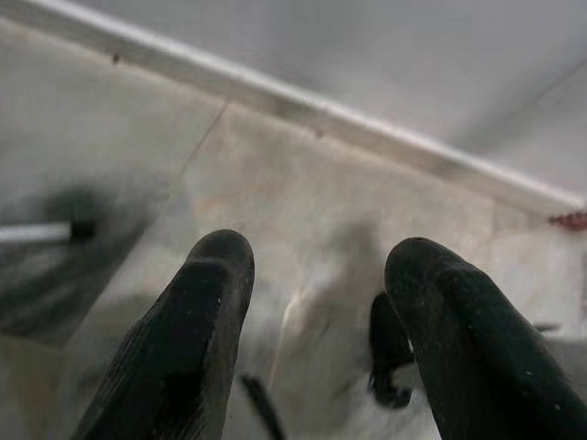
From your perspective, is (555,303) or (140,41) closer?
(140,41)

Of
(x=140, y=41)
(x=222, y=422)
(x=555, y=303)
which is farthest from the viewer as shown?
(x=555, y=303)

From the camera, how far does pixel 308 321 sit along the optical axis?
0.65 m

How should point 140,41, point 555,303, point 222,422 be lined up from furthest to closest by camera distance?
point 555,303 → point 140,41 → point 222,422

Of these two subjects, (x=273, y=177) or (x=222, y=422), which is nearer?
(x=222, y=422)

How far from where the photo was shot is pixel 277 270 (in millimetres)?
655

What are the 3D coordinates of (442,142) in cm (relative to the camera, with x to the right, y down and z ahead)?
(24.8, -12.9, 64.1)

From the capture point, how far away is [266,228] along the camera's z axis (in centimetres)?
66.4

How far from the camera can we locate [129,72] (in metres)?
0.68

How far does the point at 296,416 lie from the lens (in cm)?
61.2

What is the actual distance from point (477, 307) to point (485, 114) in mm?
565

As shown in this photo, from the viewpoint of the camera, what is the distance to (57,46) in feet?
2.20

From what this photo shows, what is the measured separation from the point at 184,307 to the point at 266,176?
0.62m

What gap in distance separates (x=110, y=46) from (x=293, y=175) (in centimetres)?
37.8

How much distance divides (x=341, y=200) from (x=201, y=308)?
0.64 metres

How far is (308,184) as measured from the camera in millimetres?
690

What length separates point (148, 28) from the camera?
0.59m

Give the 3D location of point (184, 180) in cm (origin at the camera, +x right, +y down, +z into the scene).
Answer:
(-18.7, -6.8, 65.7)

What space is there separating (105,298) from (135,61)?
404 mm

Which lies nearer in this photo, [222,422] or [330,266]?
[222,422]

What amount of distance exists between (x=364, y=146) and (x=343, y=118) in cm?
8.7

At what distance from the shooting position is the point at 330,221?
26.99 inches

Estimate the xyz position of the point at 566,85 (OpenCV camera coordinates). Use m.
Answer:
(0.327, -0.161, 0.458)
